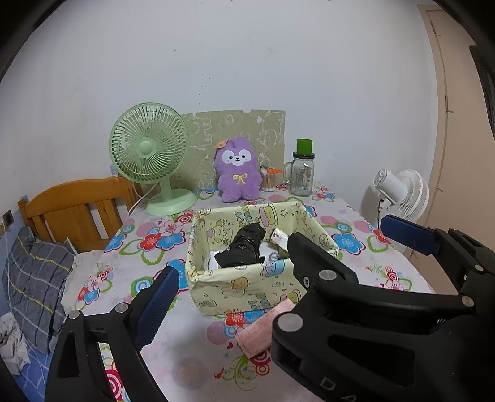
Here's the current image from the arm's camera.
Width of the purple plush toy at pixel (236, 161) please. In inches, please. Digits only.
4.8
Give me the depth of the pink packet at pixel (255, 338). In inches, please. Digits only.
8.2
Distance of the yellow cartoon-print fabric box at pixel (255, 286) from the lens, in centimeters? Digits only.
21.9
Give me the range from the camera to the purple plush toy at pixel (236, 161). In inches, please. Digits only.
22.5
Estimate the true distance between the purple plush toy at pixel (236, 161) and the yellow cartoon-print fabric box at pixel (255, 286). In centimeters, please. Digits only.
43.8
